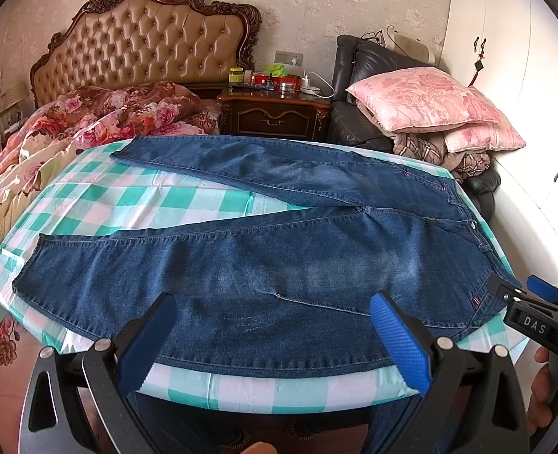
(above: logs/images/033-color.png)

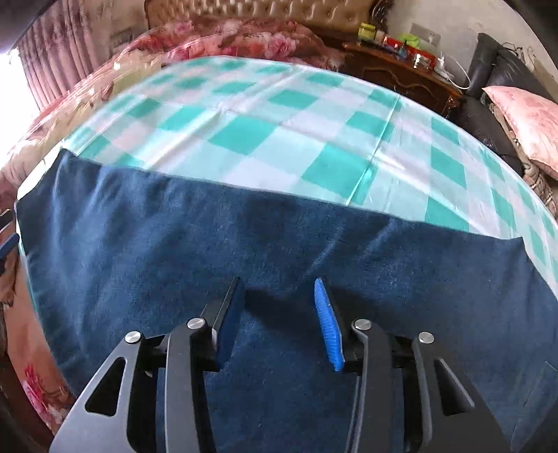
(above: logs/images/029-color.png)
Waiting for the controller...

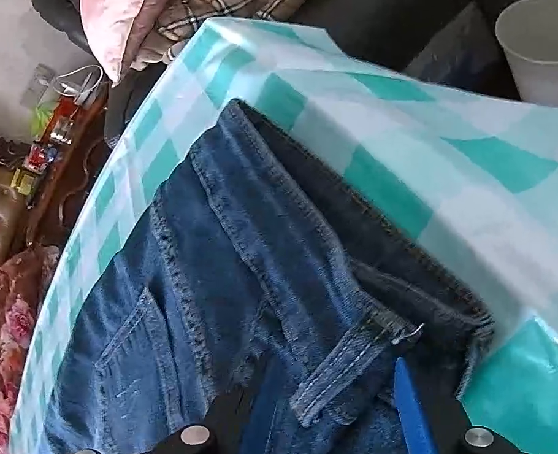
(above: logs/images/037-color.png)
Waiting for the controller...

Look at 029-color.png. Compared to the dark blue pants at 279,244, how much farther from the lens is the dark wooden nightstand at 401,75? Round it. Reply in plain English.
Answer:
It's 48 centimetres farther away.
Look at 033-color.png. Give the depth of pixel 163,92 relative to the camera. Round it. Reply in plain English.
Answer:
I'd estimate 102 centimetres.
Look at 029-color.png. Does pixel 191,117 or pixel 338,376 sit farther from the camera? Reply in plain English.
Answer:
Probably pixel 191,117.
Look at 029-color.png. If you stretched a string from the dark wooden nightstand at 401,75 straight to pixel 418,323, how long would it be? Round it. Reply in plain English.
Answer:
I'd say 97 centimetres.
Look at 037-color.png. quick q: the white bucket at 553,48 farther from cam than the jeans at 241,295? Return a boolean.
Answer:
true
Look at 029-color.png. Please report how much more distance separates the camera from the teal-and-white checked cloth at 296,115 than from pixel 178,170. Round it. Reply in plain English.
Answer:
by 5 centimetres
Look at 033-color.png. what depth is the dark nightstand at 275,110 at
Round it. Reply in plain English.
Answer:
About 108 centimetres.
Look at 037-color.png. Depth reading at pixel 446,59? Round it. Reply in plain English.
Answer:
68 centimetres.
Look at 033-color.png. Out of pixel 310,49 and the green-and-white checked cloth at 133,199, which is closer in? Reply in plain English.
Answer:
The green-and-white checked cloth at 133,199 is nearer the lens.
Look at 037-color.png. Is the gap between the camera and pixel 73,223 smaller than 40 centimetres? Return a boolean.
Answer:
false
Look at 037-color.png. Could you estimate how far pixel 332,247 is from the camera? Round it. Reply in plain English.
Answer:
That's 15 centimetres.
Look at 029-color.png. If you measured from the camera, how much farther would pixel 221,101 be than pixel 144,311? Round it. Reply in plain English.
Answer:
About 15 centimetres.
